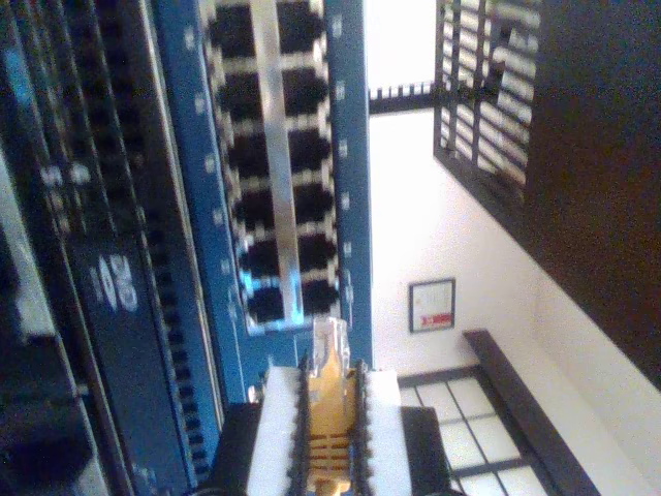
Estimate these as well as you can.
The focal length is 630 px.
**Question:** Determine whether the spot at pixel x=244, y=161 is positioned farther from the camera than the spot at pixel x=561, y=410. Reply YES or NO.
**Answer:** NO.

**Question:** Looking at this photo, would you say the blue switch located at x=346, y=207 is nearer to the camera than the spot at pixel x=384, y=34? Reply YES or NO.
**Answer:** YES.

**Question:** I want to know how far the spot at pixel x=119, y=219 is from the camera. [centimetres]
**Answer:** Around 13.7cm.

